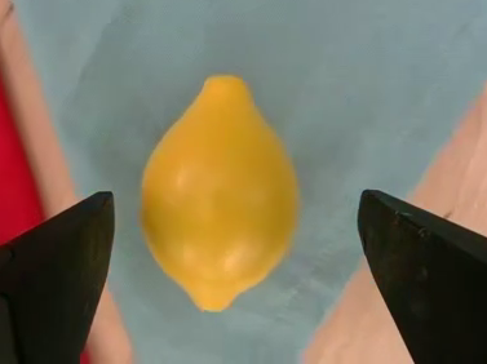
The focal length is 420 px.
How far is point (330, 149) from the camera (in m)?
0.131
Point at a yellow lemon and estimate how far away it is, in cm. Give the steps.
Position in the image: (218, 195)
Edges: (168, 130), (275, 268)
Apparent size = √((275 − 168)² + (268 − 130)²) = 175 px
Real size ≈ 4.6 cm
Distance = focal length × real size ÷ apparent size = 420 × 4.6 ÷ 175 = 11.0 cm
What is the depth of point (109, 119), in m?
0.134
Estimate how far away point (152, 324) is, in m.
0.142
